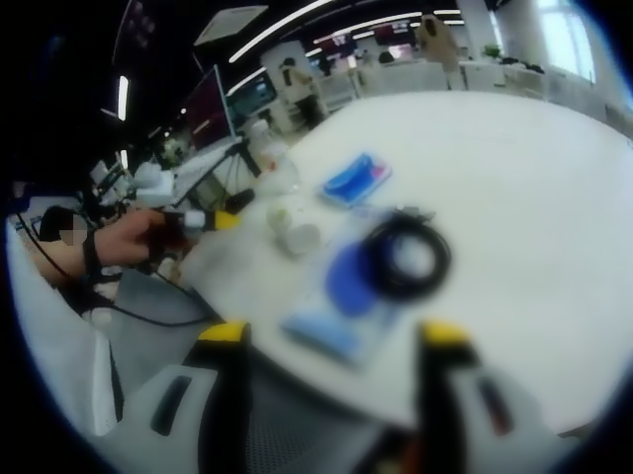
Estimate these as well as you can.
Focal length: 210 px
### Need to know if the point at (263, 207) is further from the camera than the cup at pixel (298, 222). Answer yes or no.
yes

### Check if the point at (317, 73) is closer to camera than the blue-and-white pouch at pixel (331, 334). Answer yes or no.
no

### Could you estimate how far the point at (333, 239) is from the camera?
The camera is 295 millimeters from the point at (333, 239).

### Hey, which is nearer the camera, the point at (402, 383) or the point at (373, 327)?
Going with the point at (402, 383).

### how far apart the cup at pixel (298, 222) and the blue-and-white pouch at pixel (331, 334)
155 millimeters or so.

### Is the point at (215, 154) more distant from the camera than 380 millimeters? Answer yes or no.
yes

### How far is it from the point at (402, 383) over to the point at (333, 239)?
They're about 206 millimeters apart.

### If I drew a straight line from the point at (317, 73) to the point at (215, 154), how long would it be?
Roughly 3335 millimeters.

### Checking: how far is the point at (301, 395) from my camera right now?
The camera is 169 millimeters from the point at (301, 395).

